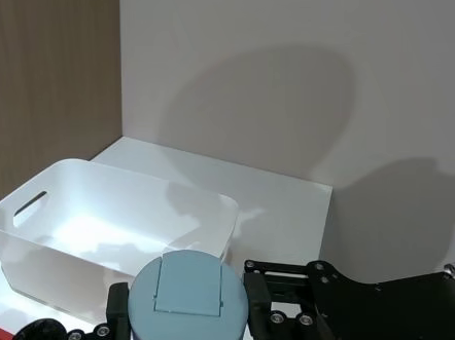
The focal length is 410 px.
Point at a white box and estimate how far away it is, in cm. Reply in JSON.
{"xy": [80, 228], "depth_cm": 65.1}
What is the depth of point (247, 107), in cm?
77.7
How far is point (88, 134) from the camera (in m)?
0.826
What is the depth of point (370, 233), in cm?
77.4
